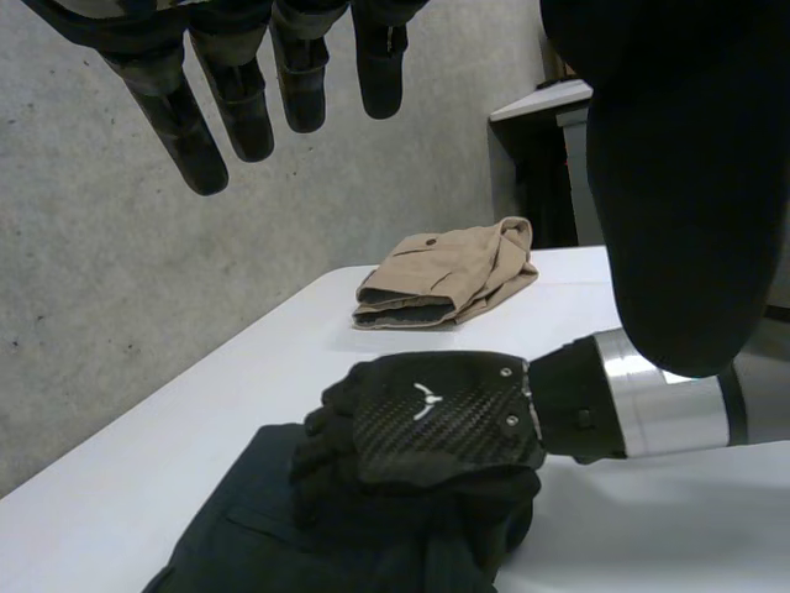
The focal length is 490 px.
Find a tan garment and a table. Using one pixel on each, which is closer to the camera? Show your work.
Tan garment: at (451, 278), depth ≈ 61.2 cm
Table: at (149, 470), depth ≈ 52.0 cm
Comparison: 52.0 < 61.2
Closer: table
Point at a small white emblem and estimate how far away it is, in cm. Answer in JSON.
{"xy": [428, 397], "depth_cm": 25.3}
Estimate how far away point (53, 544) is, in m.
0.454
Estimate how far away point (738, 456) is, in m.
0.326
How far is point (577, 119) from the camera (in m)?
1.556
